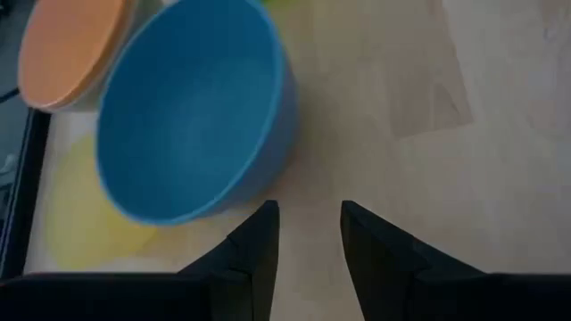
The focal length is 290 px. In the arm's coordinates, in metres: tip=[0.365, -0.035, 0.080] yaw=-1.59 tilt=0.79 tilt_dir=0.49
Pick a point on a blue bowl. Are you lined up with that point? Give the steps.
Blue bowl: at (197, 125)
Where the gripper would land if lowered straight down: (366, 232)
Gap right in the picture ≈ -0.126 m
Gap up in the picture ≈ 0.090 m
Picture right, in the arm's axes = (cos(yaw), sin(yaw)) = (cos(-1.59), sin(-1.59)) = (-0.019, -1.000)
Picture up, in the arm's axes = (-sin(yaw), cos(yaw)) = (1.000, -0.019)
Move = gap right × picture right + gap up × picture up = -0.126 × (-0.019, -1.000) + 0.090 × (1.000, -0.019) = (0.092, 0.124) m
Goal = tip + move = (0.365, -0.035) + (0.092, 0.124) = (0.457, 0.089) m
Distance to move = √(0.092² + 0.124²) = 0.154 m
Lined up (within 0.02 m)? 0.154 ≥ 0.02, so no
